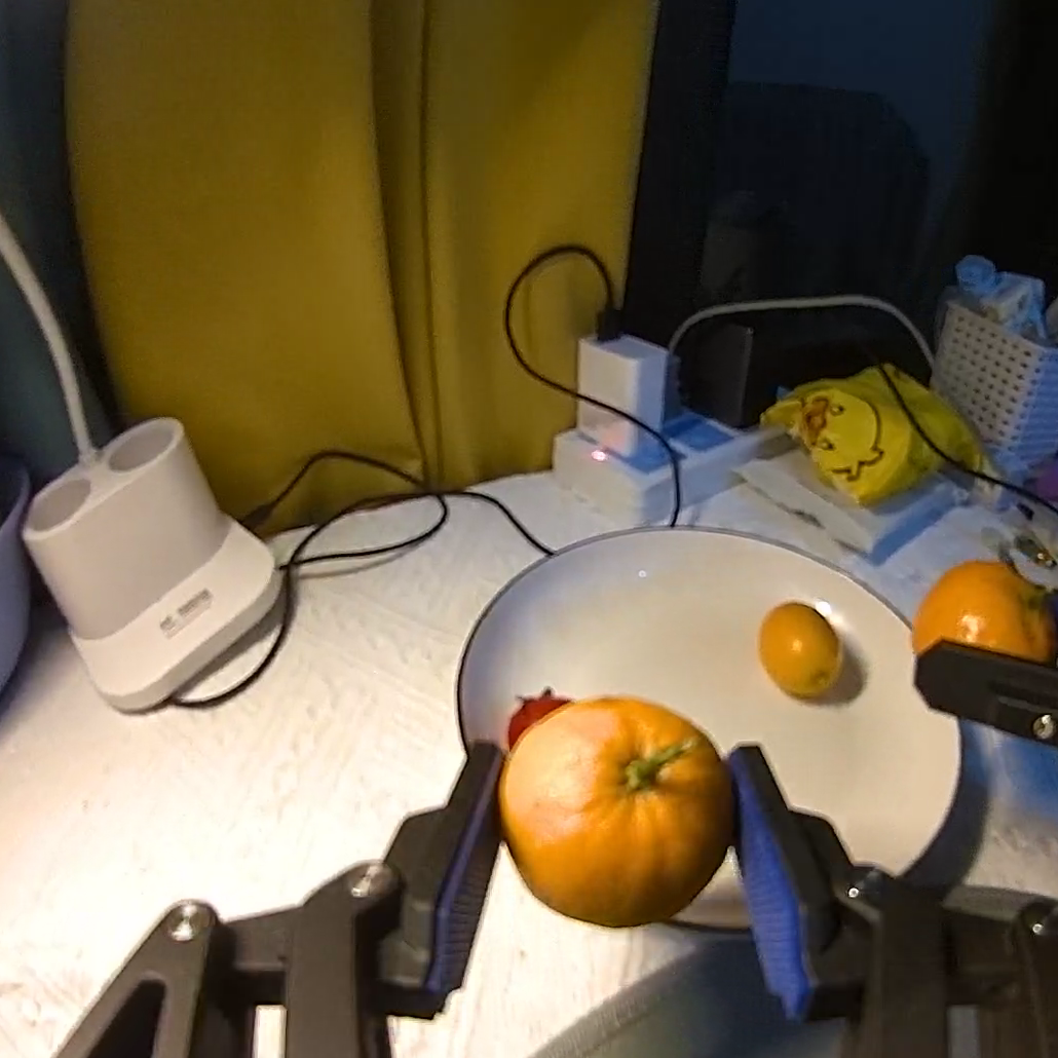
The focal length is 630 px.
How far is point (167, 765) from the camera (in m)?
0.188
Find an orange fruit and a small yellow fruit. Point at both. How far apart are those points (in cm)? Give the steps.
Orange fruit: at (618, 806), depth ~ 9.6 cm
Small yellow fruit: at (801, 653), depth ~ 22.3 cm
Gap in the image plane ~ 6.9 cm
Depth gap = 22.3 - 9.6 = 12.7 cm
Distance = sqrt(gap in the image plane**2 + depth gap**2) = sqrt(6.9**2 + 12.7**2) = 14.5 cm
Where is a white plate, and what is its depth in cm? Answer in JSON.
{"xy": [653, 616], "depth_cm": 26.2}
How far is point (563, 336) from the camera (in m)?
0.308
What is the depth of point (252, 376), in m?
0.245
